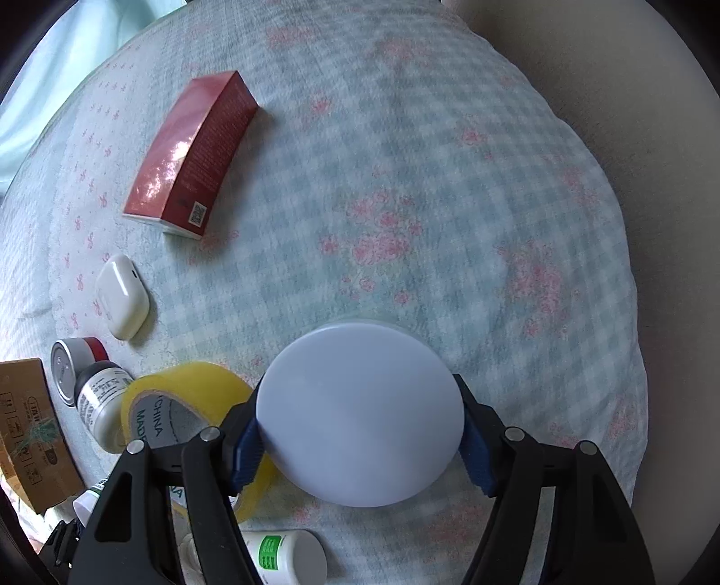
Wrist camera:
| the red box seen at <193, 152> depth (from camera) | 11 centimetres. |
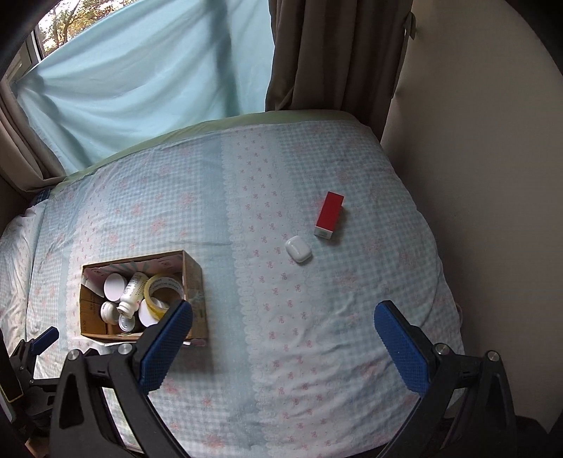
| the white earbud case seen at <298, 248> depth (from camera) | 47 centimetres. |
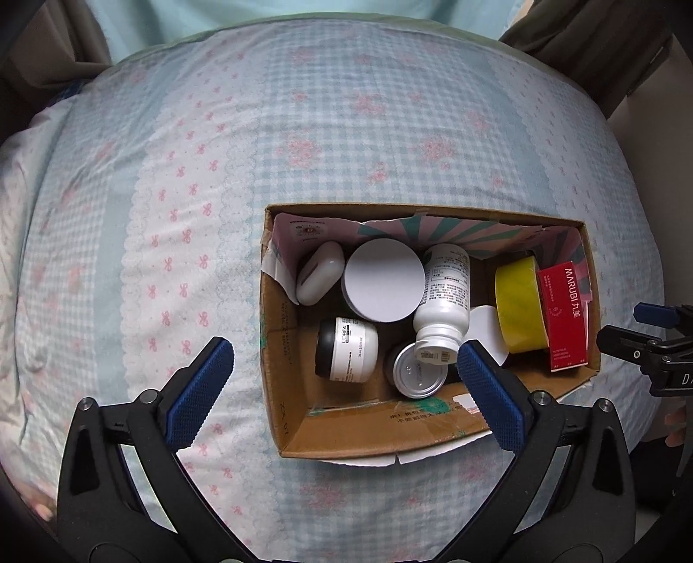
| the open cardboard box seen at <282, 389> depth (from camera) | 17 centimetres. |
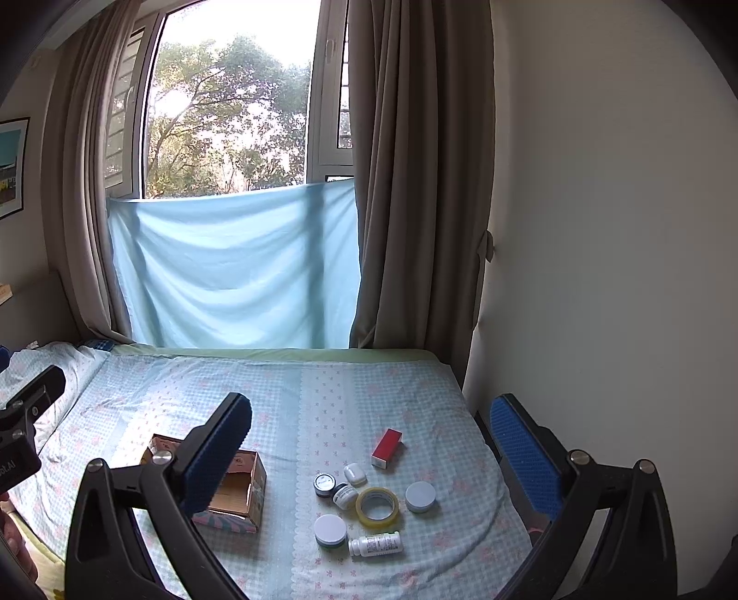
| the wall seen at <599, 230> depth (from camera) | 46 centimetres. |
